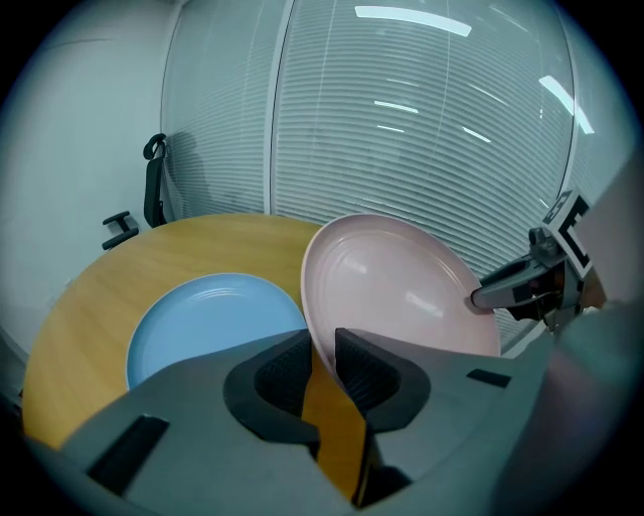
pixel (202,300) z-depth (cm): 22
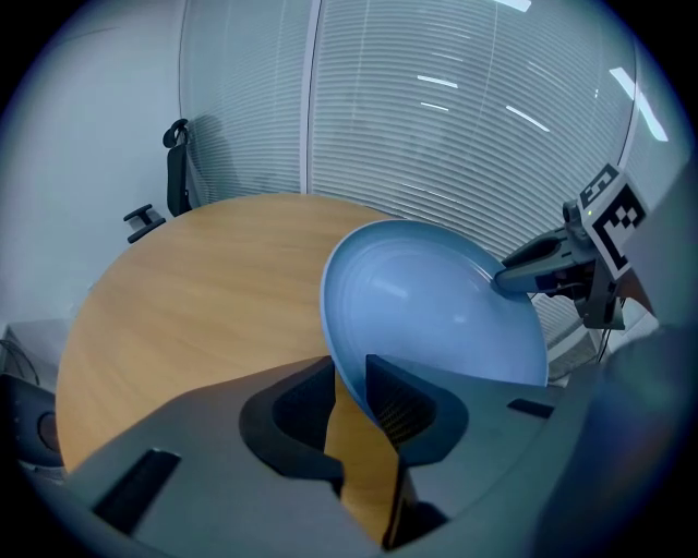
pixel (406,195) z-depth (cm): 54
